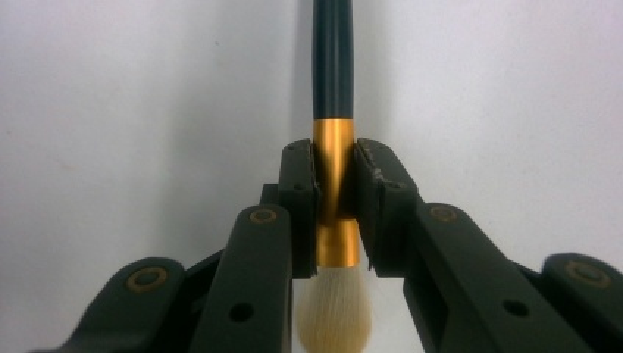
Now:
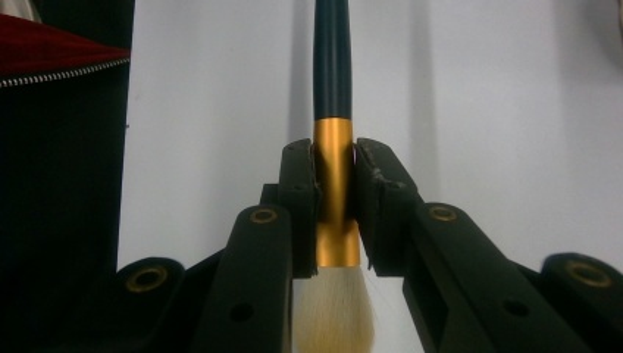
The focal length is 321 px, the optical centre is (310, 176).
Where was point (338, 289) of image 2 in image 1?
moved
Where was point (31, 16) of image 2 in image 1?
out of view
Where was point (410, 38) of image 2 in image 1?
out of view
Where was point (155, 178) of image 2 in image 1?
out of view
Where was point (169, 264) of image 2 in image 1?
on the gripper
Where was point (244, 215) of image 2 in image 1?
on the gripper
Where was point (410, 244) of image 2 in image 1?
on the gripper
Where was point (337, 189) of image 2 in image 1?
moved
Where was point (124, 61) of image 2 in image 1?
out of view
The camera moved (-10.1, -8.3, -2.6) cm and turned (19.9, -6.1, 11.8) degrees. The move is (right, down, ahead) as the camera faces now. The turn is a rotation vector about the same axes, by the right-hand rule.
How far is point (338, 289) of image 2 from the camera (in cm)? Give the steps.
Match in image 1: it moved, so can't triangulate
Estimated depth ~ 9.3 cm
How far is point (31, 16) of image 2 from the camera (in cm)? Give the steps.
Match in image 1: out of view, so can't triangulate
Estimated depth ~ 22.3 cm
